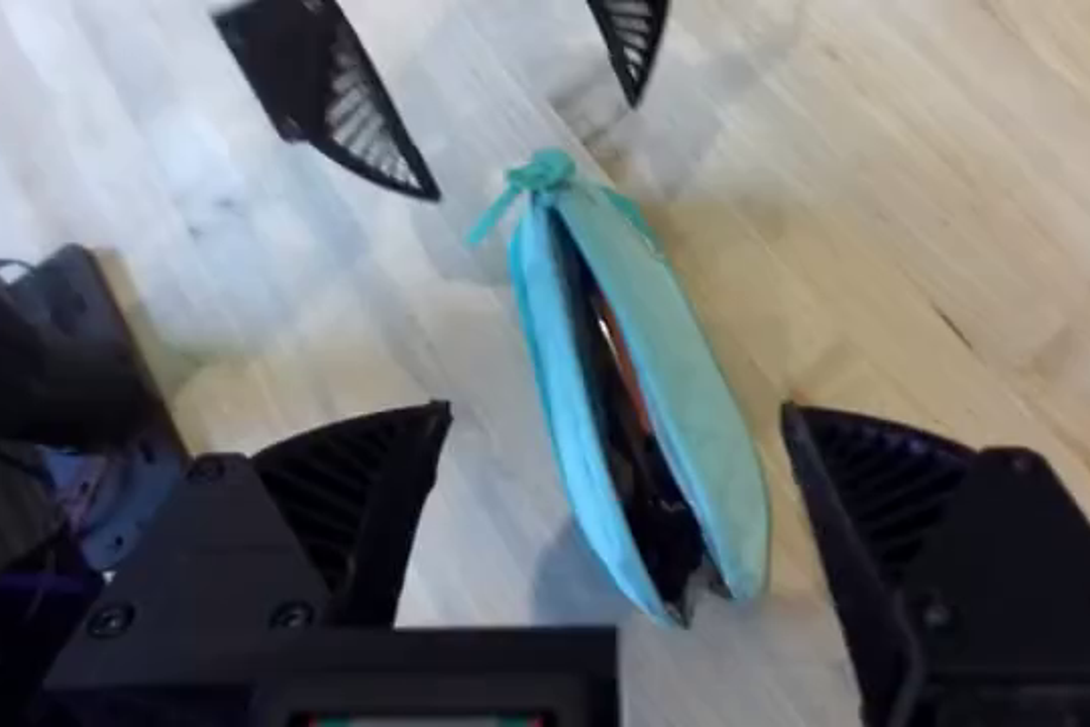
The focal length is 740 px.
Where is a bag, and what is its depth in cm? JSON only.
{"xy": [683, 433], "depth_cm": 29.9}
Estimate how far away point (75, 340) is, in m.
0.417
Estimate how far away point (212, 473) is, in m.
0.141
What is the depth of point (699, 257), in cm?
40.7
